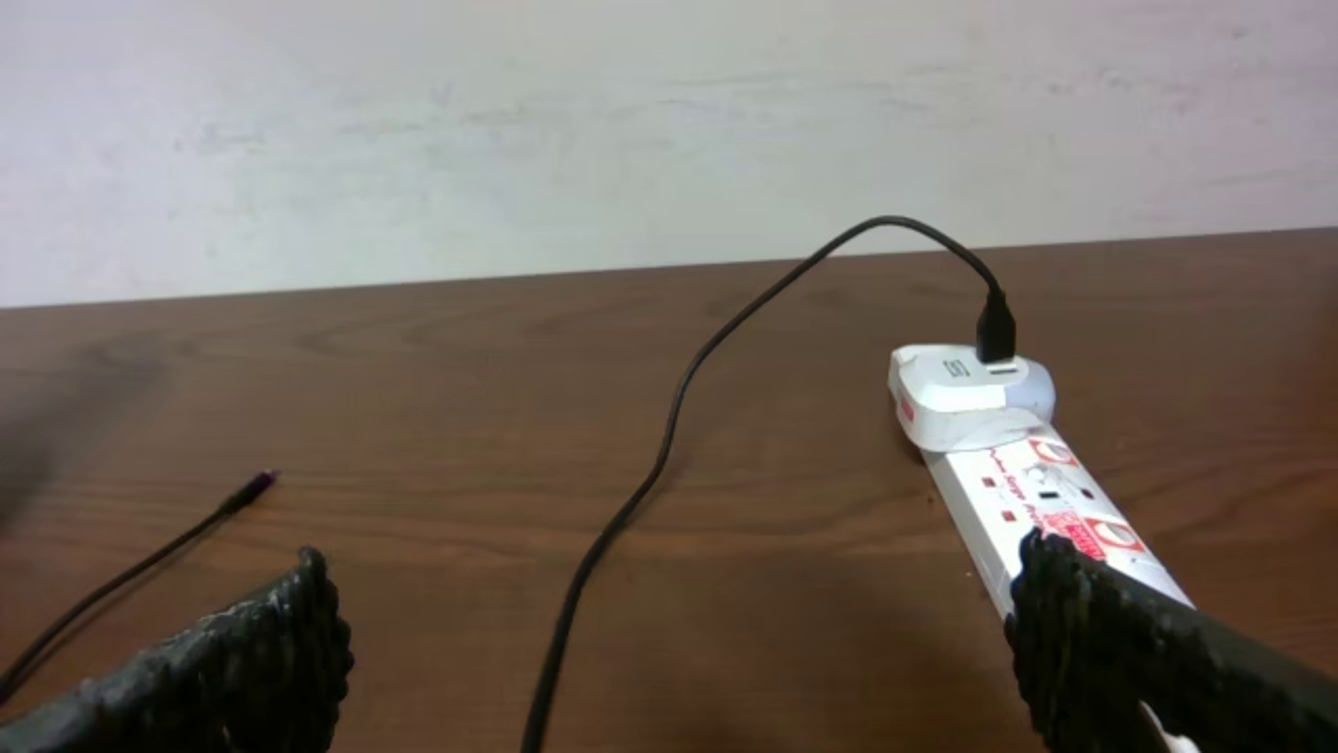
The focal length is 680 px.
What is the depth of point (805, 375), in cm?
44.4
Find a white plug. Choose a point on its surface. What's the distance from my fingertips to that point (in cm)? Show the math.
Where the fingertips would meet: pixel (661, 622), depth ≈ 9.5 cm
White plug: pixel (973, 404), depth ≈ 31.7 cm
Ahead = object depth − fingertip depth = 31.7 − 9.5 = 22.2 cm
Right of the fingertips ≈ 14.5 cm
Down from the fingertips ≈ -2.0 cm
Total distance = √(ahead² + right² + down²) = √(22.2² + 14.5² + (-2.0)²) = 26.6 cm
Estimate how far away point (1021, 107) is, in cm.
52.3
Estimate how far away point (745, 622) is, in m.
0.29
